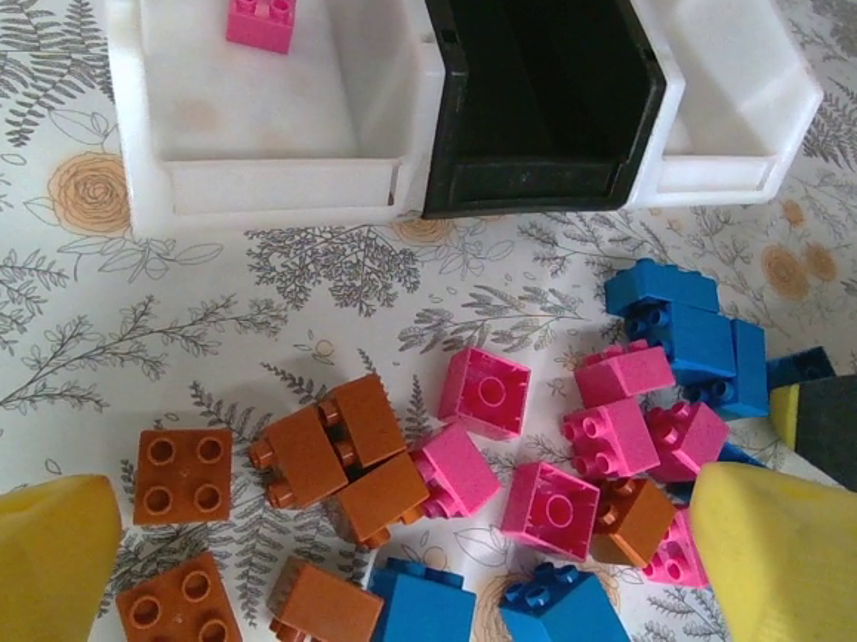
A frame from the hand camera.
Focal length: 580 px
- Is the list [the magenta brick at pixel 551,508, the orange-brown brick at pixel 182,487] already sorted by image x from smallest to largest, with x growing rightward?
- No.
- Which way should I push the magenta brick at pixel 551,508 to get it farther from the orange-brown brick at pixel 182,487: left or right, from the camera's view?
- Right.
